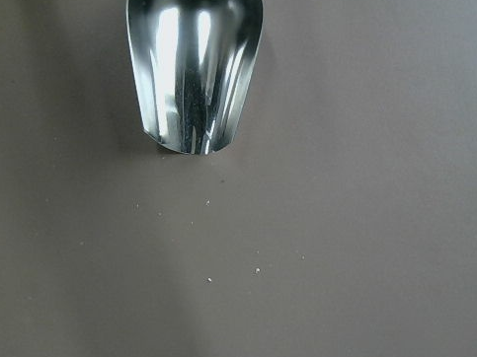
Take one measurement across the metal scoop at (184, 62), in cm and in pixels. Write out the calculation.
Physical size ≈ 9.1 cm
Edge pixels: (131, 62), (255, 62)
Size in pixels = 255 − 131 = 124 px
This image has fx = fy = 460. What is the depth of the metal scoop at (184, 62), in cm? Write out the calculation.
Distance = focal length × physical size ÷ size in pixels = 460 × 9.1 ÷ 124 = 33.8 cm
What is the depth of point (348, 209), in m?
0.366
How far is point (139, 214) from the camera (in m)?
0.365
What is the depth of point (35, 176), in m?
0.362
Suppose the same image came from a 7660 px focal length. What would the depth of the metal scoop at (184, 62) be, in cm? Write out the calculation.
Distance = focal length × physical size ÷ size in pixels = 7660 × 9.1 ÷ 124 = 562.1 cm
